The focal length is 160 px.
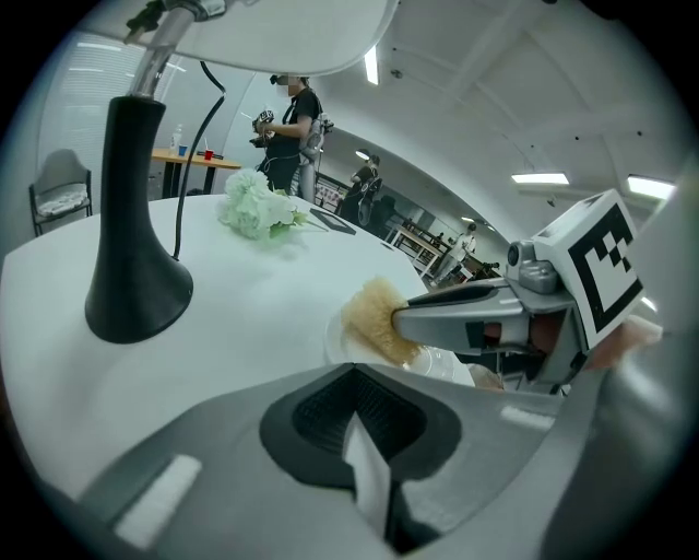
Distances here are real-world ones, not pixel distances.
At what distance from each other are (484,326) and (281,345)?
0.461ft

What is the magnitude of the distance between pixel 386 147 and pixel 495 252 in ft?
11.25

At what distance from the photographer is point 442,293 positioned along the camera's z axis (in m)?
0.14

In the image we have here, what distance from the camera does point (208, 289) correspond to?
12.0cm

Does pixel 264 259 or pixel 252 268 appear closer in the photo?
pixel 252 268

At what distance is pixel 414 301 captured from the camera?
155 mm

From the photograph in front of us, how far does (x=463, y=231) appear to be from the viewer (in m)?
3.26

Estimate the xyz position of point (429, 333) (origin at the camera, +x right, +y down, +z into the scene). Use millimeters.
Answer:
(61, 37, 114)

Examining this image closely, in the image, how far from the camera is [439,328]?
10.7 cm

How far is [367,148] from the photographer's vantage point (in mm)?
2643

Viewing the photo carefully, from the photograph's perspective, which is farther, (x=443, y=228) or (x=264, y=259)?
(x=443, y=228)

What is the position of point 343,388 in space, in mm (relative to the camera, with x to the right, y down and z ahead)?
(-3, 62, 87)

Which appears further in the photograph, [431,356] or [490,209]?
[490,209]

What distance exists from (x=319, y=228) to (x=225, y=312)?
0.35 metres

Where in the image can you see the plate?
(443, 368)

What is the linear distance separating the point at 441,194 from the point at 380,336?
3.90 metres

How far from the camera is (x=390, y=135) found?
7.431 feet

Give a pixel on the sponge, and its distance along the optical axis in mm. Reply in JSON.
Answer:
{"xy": [376, 321], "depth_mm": 143}

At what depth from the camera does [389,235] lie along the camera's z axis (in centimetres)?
309.0
